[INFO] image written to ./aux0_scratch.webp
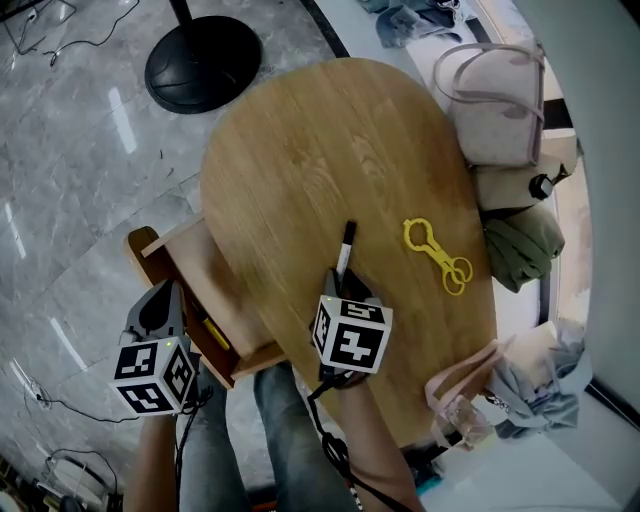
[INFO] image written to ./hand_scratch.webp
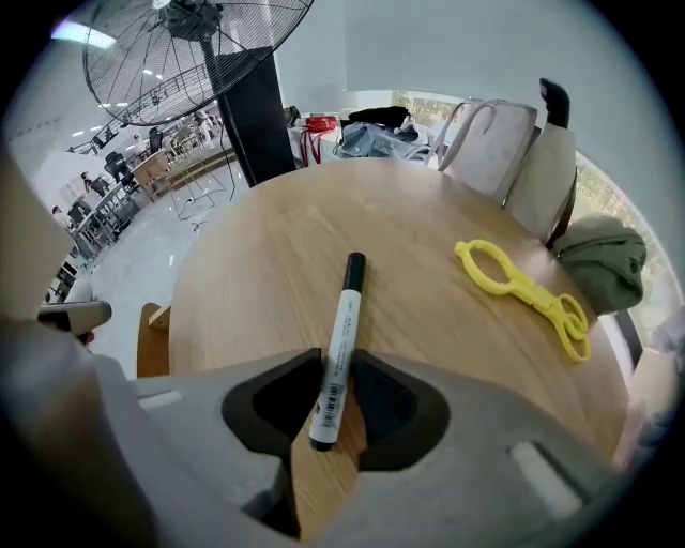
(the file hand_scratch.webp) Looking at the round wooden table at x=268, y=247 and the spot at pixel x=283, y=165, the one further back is the spot at pixel x=283, y=165.
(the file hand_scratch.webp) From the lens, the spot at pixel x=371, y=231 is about 17.3 centimeters away.
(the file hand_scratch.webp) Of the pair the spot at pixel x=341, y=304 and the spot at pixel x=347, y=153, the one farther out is the spot at pixel x=347, y=153.
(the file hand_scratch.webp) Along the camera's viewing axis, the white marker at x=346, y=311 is 11.2 centimeters out.
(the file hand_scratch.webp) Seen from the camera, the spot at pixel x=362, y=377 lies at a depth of 8.7 centimeters.
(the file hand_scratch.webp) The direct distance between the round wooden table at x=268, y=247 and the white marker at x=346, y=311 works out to 11.6 centimeters.
